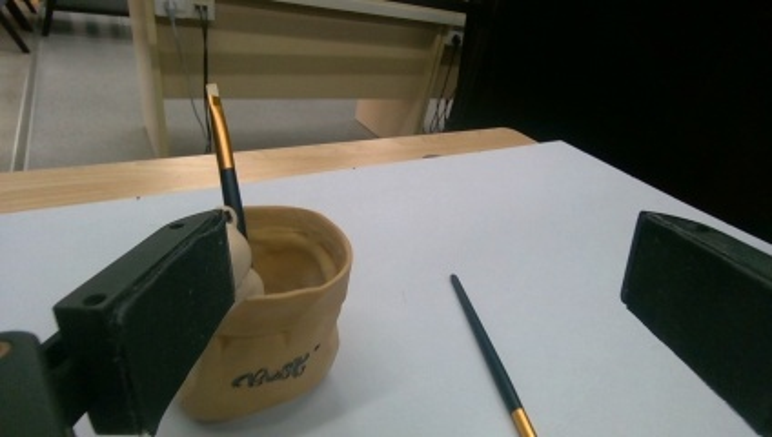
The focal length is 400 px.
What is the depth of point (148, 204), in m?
0.306
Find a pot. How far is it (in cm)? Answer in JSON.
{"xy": [274, 335], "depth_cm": 16.1}
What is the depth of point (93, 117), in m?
1.911
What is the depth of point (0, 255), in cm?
23.9
